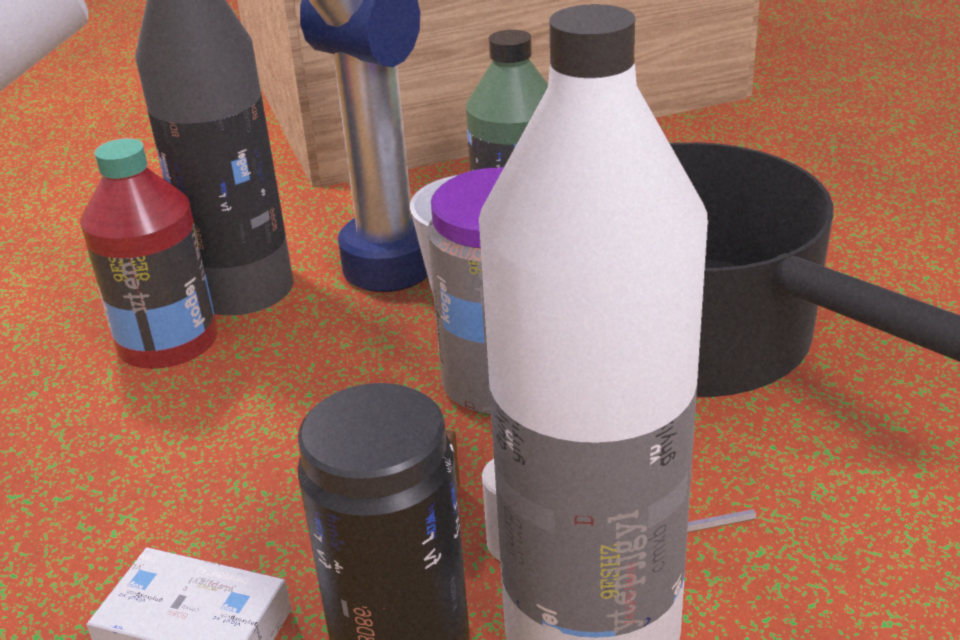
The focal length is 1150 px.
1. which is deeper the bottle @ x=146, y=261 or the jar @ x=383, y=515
the bottle
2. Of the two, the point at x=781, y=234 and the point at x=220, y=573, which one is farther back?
the point at x=781, y=234
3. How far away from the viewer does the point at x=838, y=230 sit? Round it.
35 inches
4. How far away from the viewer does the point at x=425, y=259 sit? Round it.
31 inches
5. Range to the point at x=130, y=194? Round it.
28 inches
